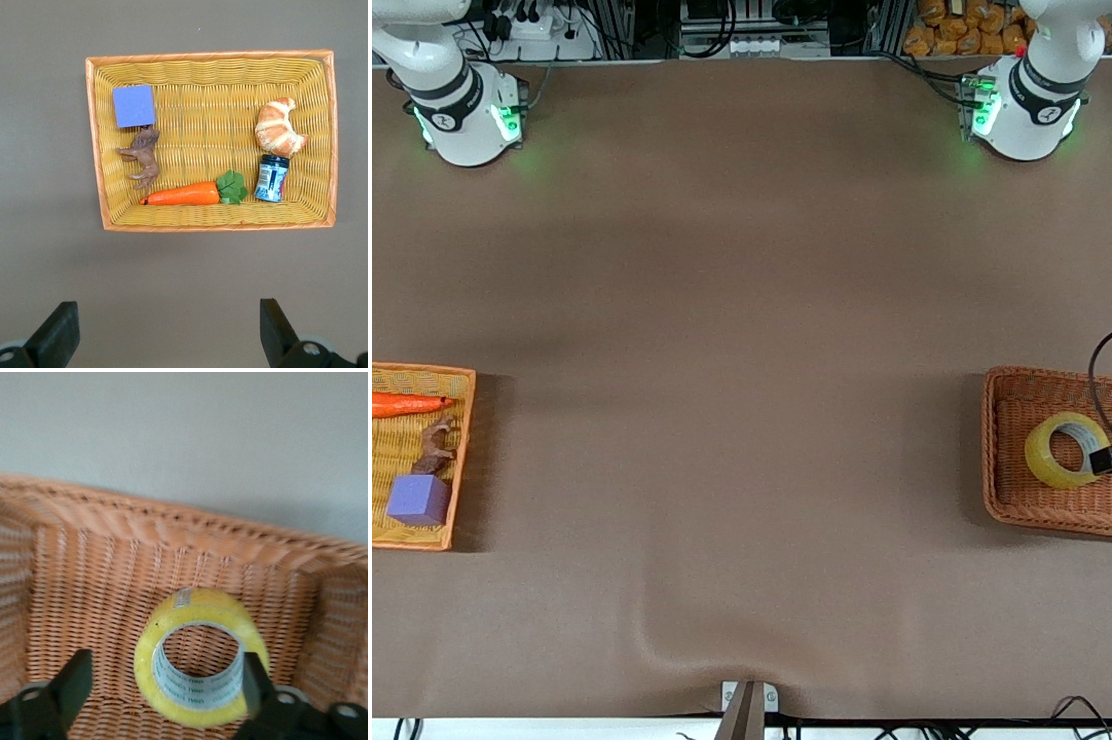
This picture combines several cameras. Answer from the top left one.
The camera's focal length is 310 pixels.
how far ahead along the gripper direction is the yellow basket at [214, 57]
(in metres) About 0.339 m along the axis.
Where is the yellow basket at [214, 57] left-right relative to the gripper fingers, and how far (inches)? My estimate is 2.0 in right.
